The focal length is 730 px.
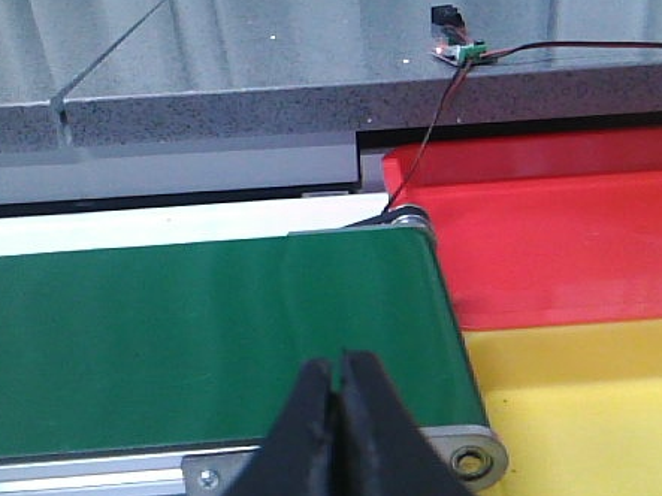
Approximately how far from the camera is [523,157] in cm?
58.4

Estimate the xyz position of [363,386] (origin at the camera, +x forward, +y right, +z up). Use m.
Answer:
(0.100, 0.004, -0.019)

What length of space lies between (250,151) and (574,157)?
258 millimetres

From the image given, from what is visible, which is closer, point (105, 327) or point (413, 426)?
point (413, 426)

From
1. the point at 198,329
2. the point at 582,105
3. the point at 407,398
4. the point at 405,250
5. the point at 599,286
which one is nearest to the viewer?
the point at 407,398

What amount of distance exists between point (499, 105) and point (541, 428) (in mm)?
278

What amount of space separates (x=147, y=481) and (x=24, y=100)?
1.243 feet

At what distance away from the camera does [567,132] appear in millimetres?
582

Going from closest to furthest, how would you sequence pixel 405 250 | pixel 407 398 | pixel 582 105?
pixel 407 398 < pixel 405 250 < pixel 582 105

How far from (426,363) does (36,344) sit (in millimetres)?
169

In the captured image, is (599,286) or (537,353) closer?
(537,353)

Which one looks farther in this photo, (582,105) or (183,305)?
(582,105)

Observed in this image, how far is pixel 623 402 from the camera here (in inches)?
14.43

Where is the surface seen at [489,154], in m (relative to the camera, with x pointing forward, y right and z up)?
(0.583, 0.126, 0.074)

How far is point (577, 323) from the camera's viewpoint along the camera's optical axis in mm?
374

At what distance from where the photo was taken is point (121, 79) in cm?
58.4

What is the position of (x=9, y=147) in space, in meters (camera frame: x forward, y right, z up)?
(0.562, -0.245, 0.077)

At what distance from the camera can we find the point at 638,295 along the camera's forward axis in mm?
447

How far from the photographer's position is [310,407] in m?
0.095

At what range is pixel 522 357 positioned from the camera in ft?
1.233

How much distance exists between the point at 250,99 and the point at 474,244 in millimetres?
197

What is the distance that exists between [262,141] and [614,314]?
30.9 cm

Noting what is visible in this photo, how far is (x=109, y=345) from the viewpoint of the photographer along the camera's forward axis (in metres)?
0.321
